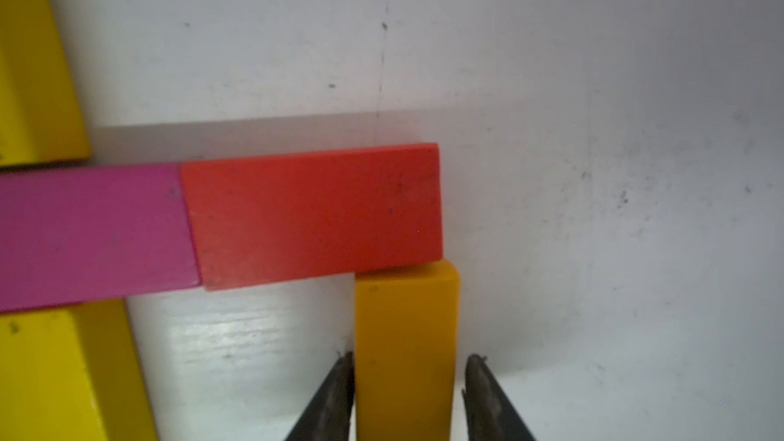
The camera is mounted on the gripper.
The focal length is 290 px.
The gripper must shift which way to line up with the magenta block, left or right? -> Should be left.
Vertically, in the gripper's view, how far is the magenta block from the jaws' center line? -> Shift 56 millimetres up to line up.
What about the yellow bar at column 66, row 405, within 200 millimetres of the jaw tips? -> yes
